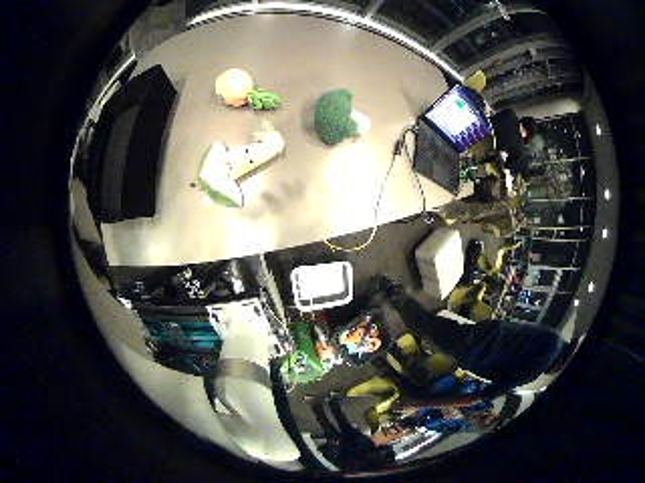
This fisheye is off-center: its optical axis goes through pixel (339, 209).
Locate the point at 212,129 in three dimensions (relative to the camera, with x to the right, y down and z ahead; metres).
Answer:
(-0.328, -0.183, 0.281)

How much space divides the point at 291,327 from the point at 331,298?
15.20 inches

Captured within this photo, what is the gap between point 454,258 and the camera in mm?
1237

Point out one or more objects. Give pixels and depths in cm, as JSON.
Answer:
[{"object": "green plush", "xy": [335, 117], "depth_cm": 32.6}, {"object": "table", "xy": [331, 200], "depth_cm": 40.5}]

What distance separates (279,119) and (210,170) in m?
0.214

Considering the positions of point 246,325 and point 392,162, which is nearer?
point 246,325

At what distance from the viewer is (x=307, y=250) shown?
3.417 feet

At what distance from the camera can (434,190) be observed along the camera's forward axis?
1.940ft

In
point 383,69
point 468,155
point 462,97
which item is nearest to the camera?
point 462,97

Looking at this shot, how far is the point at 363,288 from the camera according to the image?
1189 mm

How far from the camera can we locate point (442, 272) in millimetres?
1157

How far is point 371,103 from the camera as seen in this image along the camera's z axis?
18.72 inches

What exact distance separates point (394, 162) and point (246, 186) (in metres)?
0.447

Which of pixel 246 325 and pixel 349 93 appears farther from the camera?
pixel 349 93

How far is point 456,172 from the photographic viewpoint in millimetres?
656

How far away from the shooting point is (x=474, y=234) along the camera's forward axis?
2.060 meters

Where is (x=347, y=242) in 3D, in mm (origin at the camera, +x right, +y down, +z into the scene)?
(44, 324, 1183)

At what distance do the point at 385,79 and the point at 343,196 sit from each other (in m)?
0.540
